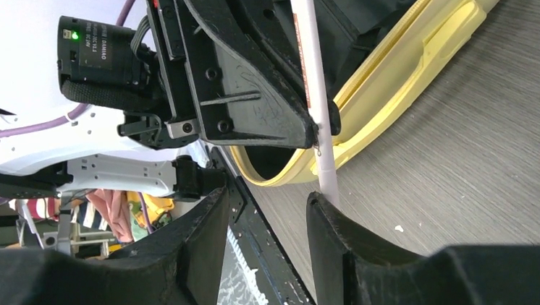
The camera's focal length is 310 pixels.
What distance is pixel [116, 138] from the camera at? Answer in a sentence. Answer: The camera's distance to pixel [116, 138] comes out to 12.8 in.
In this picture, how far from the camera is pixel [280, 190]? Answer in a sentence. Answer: Pixel [280, 190] sits 21.8 in from the camera.
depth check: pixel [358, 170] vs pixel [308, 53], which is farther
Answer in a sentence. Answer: Looking at pixel [358, 170] and pixel [308, 53], the one further back is pixel [358, 170].
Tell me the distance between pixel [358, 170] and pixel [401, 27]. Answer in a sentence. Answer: Between pixel [358, 170] and pixel [401, 27], the distance is 8.4 in.
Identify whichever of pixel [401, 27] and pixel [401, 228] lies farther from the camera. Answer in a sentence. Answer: Checking pixel [401, 27] against pixel [401, 228], the farther from the camera turns out to be pixel [401, 228].
